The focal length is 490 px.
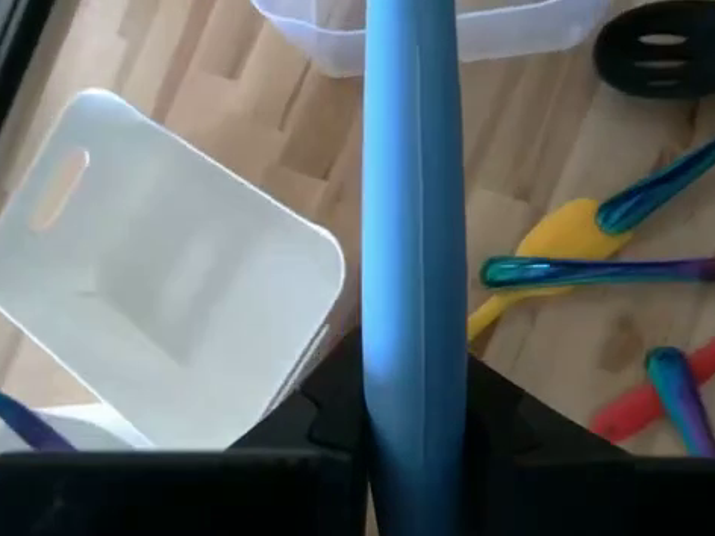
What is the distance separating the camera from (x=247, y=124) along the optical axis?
33.7 centimetres

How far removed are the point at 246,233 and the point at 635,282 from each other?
235 millimetres

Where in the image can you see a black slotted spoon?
(708, 34)

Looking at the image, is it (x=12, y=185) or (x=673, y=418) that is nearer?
(x=673, y=418)

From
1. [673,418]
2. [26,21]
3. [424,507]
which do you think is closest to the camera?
[424,507]

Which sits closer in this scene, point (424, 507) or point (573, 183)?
point (424, 507)

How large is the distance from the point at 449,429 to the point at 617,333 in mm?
246

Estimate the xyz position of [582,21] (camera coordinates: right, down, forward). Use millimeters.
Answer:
(122, -134, 269)

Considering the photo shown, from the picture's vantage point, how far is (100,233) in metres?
0.34

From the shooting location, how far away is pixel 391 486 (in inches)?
2.52

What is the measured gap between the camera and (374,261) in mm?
62

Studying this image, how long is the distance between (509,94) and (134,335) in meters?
0.29

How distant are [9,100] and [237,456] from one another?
466 millimetres

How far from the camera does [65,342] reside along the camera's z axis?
275 millimetres

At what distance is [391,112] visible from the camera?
63mm

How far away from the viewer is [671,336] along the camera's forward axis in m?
0.27

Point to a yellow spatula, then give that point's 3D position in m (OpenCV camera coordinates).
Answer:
[556,246], at (0.112, -0.012, 0.278)

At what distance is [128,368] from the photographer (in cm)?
28.8

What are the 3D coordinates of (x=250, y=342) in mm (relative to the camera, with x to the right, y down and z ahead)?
(-70, 49, 317)
